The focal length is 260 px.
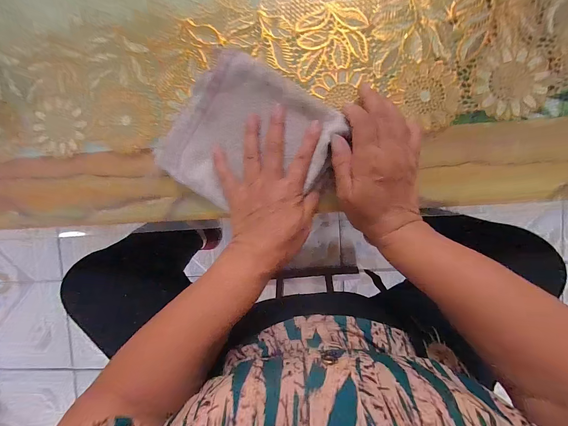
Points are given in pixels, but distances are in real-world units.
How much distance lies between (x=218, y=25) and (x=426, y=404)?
404mm

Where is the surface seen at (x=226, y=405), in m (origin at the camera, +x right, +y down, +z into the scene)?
(-0.038, 0.125, 0.170)

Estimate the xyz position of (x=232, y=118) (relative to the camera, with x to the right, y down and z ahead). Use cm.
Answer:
(-5.8, -10.6, 29.1)

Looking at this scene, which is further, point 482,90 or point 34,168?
point 34,168

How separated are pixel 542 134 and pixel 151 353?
45.6 cm

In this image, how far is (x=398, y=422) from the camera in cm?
14.7

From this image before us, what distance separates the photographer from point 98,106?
1.047 feet

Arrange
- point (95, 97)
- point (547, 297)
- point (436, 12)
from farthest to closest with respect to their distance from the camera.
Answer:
point (95, 97)
point (436, 12)
point (547, 297)

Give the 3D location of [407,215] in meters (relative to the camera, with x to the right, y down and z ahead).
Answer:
(0.125, 0.002, 0.263)

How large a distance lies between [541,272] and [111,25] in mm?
649

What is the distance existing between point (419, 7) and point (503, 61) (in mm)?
107

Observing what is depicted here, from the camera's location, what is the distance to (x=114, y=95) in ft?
1.040

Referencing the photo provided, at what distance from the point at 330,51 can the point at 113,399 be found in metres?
0.393

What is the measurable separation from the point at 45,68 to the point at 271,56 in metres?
0.284

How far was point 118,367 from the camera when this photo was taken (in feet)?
0.756

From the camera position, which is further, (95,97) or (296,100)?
(95,97)

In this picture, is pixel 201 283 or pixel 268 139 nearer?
pixel 201 283

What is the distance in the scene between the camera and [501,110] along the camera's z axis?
0.282m

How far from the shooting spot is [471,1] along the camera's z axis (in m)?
0.278

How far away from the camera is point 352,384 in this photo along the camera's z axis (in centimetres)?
16.9

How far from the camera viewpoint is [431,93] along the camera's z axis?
287 mm

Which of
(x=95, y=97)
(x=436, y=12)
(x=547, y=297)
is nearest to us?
(x=547, y=297)

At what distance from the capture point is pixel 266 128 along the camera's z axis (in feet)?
0.954
